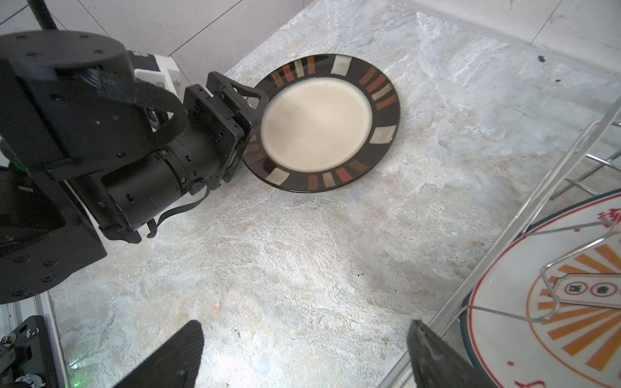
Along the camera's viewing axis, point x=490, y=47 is 316 mm out.
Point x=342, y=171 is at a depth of 264 mm.
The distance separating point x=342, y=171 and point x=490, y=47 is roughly 290 mm.
